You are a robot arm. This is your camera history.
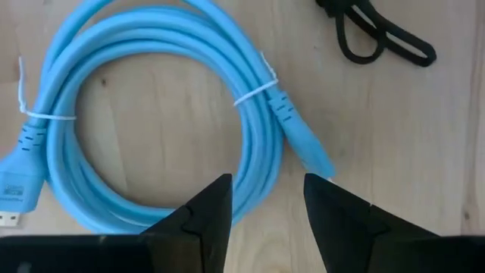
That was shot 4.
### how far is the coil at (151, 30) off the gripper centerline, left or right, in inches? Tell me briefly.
Close to 2.1 inches left.

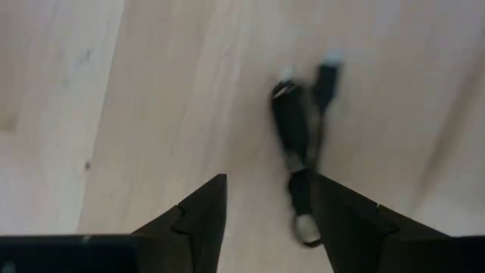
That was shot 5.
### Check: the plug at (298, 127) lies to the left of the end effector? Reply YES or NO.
NO.

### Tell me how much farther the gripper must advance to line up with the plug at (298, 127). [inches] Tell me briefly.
1.1 inches from the fingertips.

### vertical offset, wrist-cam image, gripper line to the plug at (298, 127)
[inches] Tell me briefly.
0.7 inches up in the wrist view.

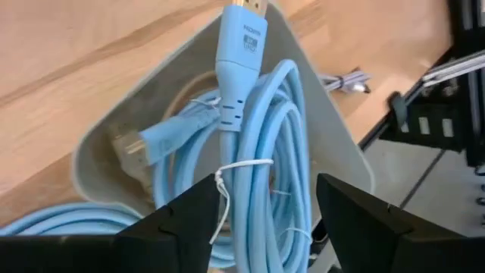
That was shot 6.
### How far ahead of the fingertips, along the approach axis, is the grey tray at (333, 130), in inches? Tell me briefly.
The grey tray at (333, 130): 3.7 inches.

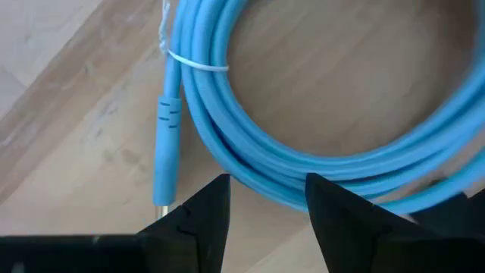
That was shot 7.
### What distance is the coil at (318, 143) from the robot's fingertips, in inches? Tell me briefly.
Something like 1.2 inches.

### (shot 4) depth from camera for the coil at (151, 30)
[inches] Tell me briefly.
Depth: 4.5 inches.

